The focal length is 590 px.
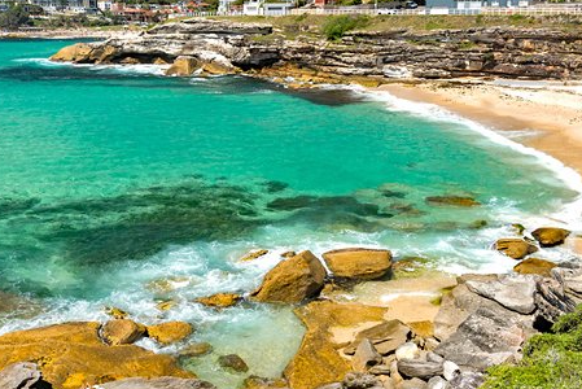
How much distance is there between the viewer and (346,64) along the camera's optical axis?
75.3m

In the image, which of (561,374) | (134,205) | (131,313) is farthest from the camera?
(134,205)

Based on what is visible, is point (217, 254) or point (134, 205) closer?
point (217, 254)

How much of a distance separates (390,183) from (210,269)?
14268mm

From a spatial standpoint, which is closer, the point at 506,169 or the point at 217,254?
the point at 217,254

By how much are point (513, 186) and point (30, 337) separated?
25877mm

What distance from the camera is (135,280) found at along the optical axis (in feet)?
71.6

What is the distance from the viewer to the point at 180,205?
96.3ft

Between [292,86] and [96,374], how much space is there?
58.8m

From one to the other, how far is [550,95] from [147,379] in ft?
172

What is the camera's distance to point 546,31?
2672 inches

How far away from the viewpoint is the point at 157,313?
19776mm

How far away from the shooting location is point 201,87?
2792 inches

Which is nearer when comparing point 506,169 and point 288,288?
point 288,288

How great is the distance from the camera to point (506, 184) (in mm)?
33634

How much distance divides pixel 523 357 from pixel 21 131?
1622 inches

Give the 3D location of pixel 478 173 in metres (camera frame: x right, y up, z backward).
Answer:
(10.84, 1.31, -35.80)

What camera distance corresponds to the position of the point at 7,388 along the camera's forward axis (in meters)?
13.6

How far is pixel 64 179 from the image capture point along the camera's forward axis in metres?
32.7

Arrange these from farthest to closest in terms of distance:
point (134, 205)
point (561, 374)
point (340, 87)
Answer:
point (340, 87)
point (134, 205)
point (561, 374)

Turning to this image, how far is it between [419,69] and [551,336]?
60559 mm

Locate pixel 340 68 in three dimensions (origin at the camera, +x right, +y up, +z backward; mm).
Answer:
(6242, 16255, -75987)

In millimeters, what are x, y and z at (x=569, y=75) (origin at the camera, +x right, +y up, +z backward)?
(29594, 12818, -66024)
